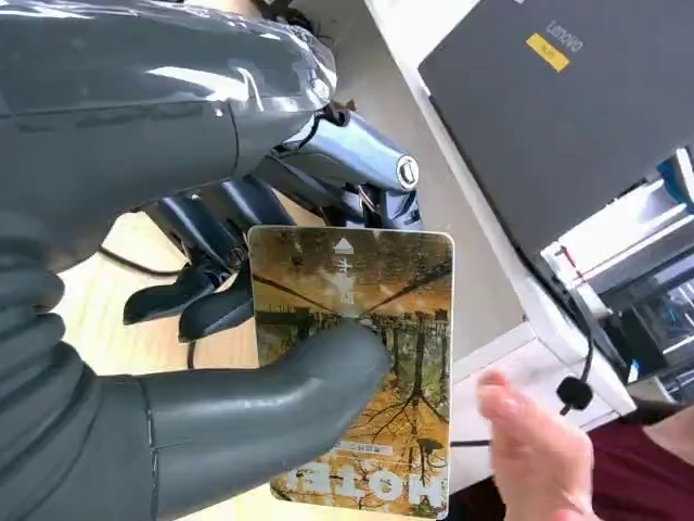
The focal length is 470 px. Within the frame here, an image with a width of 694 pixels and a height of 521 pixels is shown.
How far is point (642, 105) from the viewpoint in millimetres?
325

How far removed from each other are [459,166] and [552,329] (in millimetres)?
200

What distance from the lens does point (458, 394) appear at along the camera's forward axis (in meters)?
0.36

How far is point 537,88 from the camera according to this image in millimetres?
404

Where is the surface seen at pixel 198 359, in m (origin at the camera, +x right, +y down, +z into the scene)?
(-0.119, 0.081, 0.387)

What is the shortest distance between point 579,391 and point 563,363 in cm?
2.6

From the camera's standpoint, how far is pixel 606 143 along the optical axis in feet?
1.10

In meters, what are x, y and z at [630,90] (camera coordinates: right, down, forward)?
(0.216, -0.130, 0.336)

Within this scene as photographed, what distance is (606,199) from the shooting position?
0.32m

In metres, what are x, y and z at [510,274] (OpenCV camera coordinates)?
(0.130, 0.011, 0.359)

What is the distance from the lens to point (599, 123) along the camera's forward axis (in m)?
0.35

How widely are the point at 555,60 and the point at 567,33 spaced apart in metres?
0.03

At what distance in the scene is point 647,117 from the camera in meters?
0.32

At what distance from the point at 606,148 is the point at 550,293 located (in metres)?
0.12

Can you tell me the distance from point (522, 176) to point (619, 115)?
0.275 feet

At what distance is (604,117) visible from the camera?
1.130 feet

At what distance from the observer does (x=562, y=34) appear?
40.3cm

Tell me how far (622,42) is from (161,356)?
439 mm
